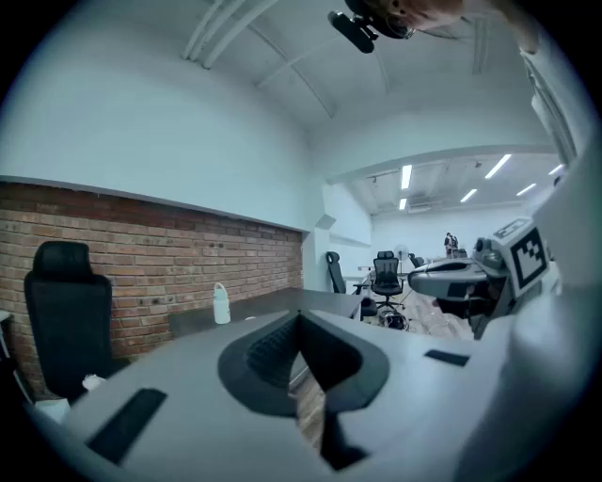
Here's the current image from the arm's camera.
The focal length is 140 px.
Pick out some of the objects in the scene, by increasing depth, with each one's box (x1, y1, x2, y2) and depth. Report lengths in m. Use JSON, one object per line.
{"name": "white water bottle", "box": [214, 282, 230, 325], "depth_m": 0.652}
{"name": "black office chair", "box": [326, 251, 378, 320], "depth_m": 1.415}
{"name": "black office chair", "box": [372, 251, 404, 311], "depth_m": 2.488}

